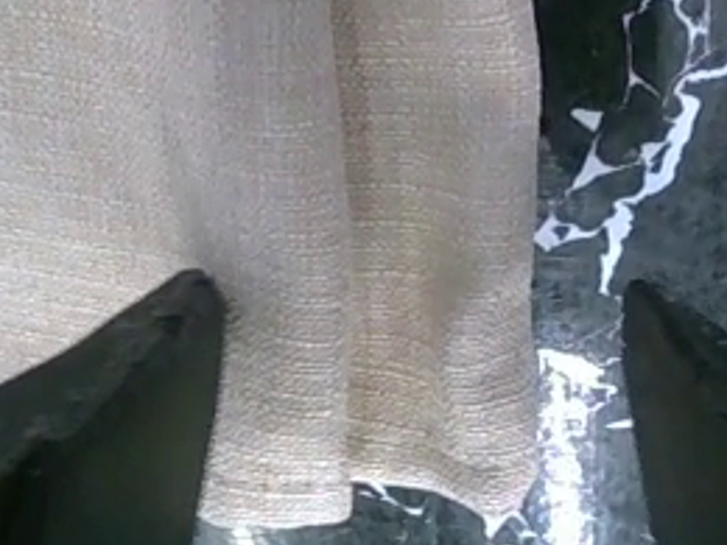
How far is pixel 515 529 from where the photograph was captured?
0.211 meters

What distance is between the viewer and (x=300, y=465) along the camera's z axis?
6.49 inches

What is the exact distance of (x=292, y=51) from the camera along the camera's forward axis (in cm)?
13.4

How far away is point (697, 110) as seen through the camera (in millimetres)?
159

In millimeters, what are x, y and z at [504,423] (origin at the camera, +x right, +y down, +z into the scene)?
(21, 22, 160)

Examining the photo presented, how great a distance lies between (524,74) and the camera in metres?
0.135

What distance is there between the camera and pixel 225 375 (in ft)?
0.523

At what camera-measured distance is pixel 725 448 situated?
10.0 cm

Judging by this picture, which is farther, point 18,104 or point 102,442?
point 18,104

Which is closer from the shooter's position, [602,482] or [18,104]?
[18,104]

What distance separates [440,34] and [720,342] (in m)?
0.050

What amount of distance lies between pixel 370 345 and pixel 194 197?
1.38 inches

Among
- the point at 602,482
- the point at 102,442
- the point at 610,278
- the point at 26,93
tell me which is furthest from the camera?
the point at 602,482

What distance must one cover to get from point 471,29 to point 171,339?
52 millimetres

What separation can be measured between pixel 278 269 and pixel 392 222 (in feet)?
0.056

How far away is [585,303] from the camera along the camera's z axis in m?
0.179

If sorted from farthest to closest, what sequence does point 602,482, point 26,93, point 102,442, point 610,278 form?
point 602,482 > point 610,278 > point 26,93 > point 102,442

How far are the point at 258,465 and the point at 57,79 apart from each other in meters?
0.063

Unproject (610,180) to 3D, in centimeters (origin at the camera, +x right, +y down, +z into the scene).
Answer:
(3.8, -1.4, 16.6)

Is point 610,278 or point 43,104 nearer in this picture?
point 43,104

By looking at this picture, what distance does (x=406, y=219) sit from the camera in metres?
0.151

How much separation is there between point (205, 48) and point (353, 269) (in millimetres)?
39

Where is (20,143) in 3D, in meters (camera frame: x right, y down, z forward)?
(-0.048, -0.018, 0.155)
